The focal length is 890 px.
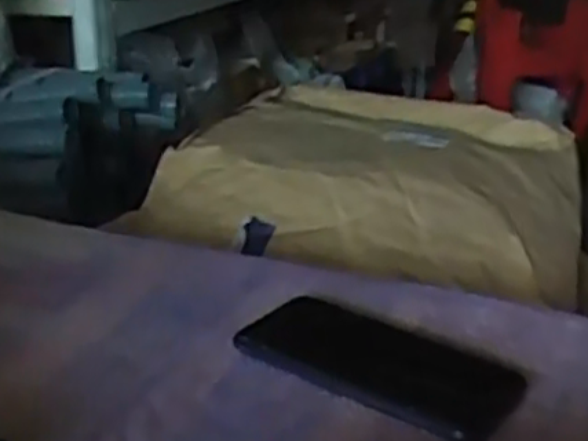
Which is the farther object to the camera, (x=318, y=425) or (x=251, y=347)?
(x=251, y=347)

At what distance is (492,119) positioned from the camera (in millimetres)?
1542

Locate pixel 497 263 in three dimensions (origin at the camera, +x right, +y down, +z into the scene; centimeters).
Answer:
(22.6, 4.8, 98.7)

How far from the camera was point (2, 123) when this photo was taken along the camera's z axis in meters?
0.903

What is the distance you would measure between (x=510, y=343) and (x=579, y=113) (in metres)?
2.182

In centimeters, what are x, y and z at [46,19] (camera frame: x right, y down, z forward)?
(-30.1, -24.3, 108.4)

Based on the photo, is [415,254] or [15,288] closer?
[15,288]

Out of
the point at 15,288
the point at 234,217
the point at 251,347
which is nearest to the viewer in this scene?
the point at 251,347

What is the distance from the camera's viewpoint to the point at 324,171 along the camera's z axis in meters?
1.006

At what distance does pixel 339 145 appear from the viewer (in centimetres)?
109.9

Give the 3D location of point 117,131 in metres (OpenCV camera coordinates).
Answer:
(-0.202, -0.102, 1.025)

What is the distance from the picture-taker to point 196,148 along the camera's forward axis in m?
1.003

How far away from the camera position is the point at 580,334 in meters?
0.570

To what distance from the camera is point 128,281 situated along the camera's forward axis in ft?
2.030

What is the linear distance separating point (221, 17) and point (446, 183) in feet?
2.227

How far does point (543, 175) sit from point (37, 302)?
2.950ft

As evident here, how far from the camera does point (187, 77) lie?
133.7 cm

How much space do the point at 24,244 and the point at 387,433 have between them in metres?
0.318

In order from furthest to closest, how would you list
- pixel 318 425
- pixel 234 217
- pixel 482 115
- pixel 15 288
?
pixel 482 115
pixel 234 217
pixel 15 288
pixel 318 425

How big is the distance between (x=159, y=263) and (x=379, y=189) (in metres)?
0.416

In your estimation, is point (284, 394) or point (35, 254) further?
point (35, 254)

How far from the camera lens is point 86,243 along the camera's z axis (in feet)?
2.186

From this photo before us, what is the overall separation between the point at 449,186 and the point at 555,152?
378 mm
